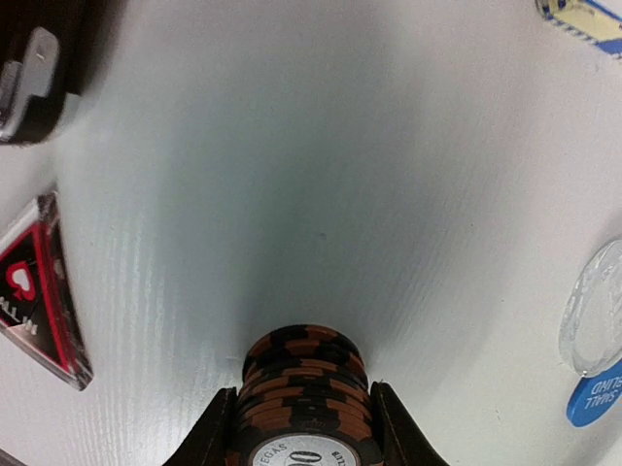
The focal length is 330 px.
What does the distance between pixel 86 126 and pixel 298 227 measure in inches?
2.76

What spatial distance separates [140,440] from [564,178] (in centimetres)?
19.2

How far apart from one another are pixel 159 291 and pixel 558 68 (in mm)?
150

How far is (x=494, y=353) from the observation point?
0.105 meters

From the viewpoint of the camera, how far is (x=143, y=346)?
9.8 centimetres

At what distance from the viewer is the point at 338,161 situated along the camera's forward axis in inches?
3.42

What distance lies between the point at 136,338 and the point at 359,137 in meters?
0.093

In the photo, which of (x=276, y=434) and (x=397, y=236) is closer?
(x=276, y=434)

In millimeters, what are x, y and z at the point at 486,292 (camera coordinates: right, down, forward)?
(61, 20, 99)

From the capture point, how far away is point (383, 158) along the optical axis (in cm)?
8.7

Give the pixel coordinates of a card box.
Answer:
(583,17)

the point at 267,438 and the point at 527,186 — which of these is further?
the point at 527,186

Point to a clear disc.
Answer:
[596,312]

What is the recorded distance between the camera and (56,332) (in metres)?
0.090

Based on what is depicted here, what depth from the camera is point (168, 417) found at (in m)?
0.107

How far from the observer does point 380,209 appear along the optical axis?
91mm

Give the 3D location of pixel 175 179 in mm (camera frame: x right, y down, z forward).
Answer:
(-35, -15, 86)

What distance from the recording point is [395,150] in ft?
0.285
